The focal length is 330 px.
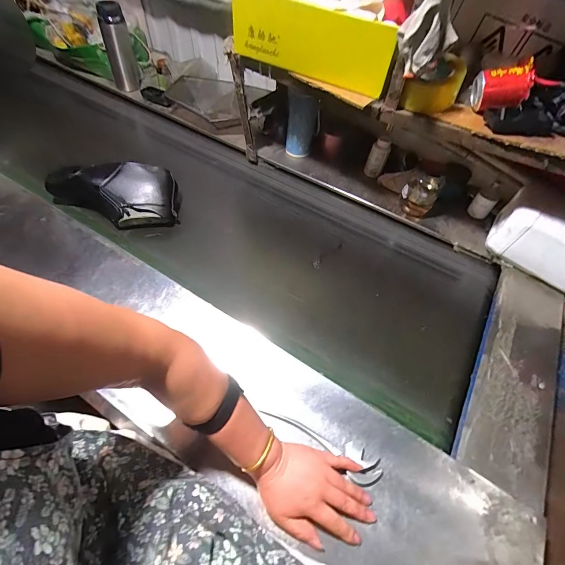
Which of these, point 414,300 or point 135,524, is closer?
point 135,524

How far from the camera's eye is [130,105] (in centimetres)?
106.5

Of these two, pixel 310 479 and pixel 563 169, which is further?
pixel 563 169

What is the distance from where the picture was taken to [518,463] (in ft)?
1.649

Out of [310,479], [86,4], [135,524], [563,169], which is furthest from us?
[86,4]

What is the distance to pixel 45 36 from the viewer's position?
1061mm

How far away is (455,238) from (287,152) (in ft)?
1.710

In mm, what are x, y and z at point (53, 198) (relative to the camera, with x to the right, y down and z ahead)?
(-543, -198, 780)

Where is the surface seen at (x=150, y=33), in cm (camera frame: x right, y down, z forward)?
(-40.5, -76.3, 100.9)

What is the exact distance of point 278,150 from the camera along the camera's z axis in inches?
38.42

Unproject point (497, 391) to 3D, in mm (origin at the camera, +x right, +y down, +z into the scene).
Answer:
(374, 190, 574)

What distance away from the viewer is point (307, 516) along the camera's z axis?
41.6cm

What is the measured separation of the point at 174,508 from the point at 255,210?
27.62 inches

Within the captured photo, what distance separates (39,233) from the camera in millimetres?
692

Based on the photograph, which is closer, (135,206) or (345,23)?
(345,23)

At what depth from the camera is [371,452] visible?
492 millimetres

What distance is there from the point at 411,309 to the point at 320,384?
0.875ft

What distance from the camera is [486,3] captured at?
2.156 ft

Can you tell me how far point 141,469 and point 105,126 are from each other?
103.0 centimetres

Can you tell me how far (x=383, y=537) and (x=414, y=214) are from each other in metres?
0.696

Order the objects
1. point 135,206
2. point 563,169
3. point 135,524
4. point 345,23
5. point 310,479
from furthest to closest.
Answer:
point 135,206 > point 345,23 > point 563,169 > point 310,479 > point 135,524

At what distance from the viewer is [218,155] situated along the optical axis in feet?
3.141

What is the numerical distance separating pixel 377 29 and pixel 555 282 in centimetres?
64.1
